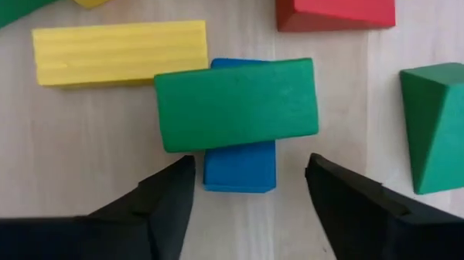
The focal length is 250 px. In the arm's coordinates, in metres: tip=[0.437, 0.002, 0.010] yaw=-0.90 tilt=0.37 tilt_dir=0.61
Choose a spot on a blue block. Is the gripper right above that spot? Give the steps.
Blue block: at (240, 166)
Where the gripper would land: (254, 164)
Offset right in the picture ≈ -0.006 m
Offset up in the picture ≈ 0.001 m
Picture right, in the arm's axes = (cos(yaw), sin(yaw)) = (cos(-0.90), sin(-0.90)) = (0.622, -0.783)
Picture up, in the arm's axes = (-sin(yaw), cos(yaw)) = (0.783, 0.622)
Move = offset right * picture right + offset up * picture up = -0.006 * (0.622, -0.783) + 0.001 * (0.783, 0.622) = (-0.003, 0.005) m
Target = tip + move = (0.437, 0.002) + (-0.003, 0.005) = (0.434, 0.007) m
Length of the move = sqrt((-0.003)^2 + 0.005^2) = 0.006 m
Lined up (within 0.02 m)? 0.006 < 0.02, so yes
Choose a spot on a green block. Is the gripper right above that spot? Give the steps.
Green block: at (236, 104)
Where the gripper would land: (254, 164)
Offset right in the picture ≈ -0.009 m
Offset up in the picture ≈ 0.025 m
Picture right, in the arm's axes = (cos(yaw), sin(yaw)) = (cos(-0.90), sin(-0.90)) = (0.622, -0.783)
Picture up, in the arm's axes = (-sin(yaw), cos(yaw)) = (0.783, 0.622)
Move = offset right * picture right + offset up * picture up = -0.009 * (0.622, -0.783) + 0.025 * (0.783, 0.622) = (0.014, 0.023) m
Target = tip + move = (0.437, 0.002) + (0.014, 0.023) = (0.451, 0.025) m
Length of the move = sqrt(0.014^2 + 0.023^2) = 0.027 m
Lined up (within 0.02 m)? 0.027 >= 0.02, so no
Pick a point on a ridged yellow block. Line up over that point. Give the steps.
Ridged yellow block: at (120, 52)
Where the gripper would land: (254, 164)
Offset right in the picture ≈ -0.057 m
Offset up in the picture ≈ 0.048 m
Picture right, in the arm's axes = (cos(yaw), sin(yaw)) = (cos(-0.90), sin(-0.90)) = (0.622, -0.783)
Picture up, in the arm's axes = (-sin(yaw), cos(yaw)) = (0.783, 0.622)
Move = offset right * picture right + offset up * picture up = -0.057 * (0.622, -0.783) + 0.048 * (0.783, 0.622) = (0.002, 0.074) m
Target = tip + move = (0.437, 0.002) + (0.002, 0.074) = (0.439, 0.076) m
Length of the move = sqrt(0.002^2 + 0.074^2) = 0.074 m
Lined up before moving (within 0.02 m)? 0.074 >= 0.02, so no
